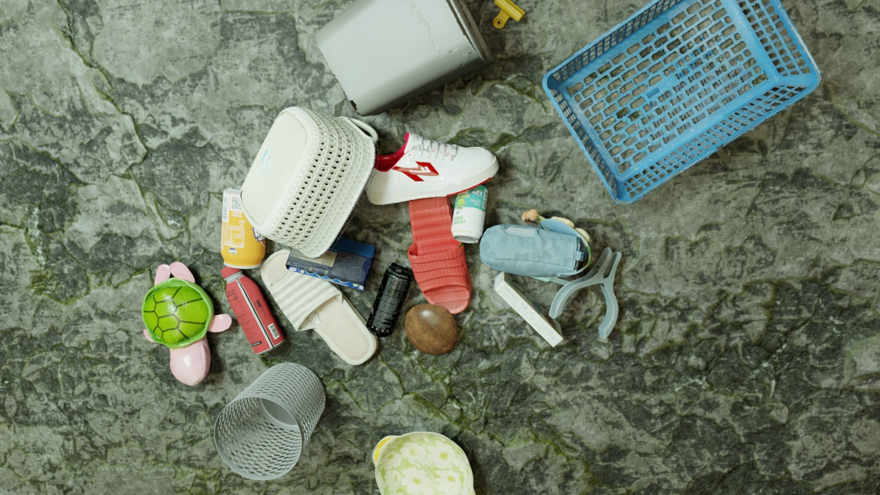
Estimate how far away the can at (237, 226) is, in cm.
116.2
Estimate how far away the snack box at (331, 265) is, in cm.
116.4
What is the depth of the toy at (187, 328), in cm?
121.1
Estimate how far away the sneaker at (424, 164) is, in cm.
108.6
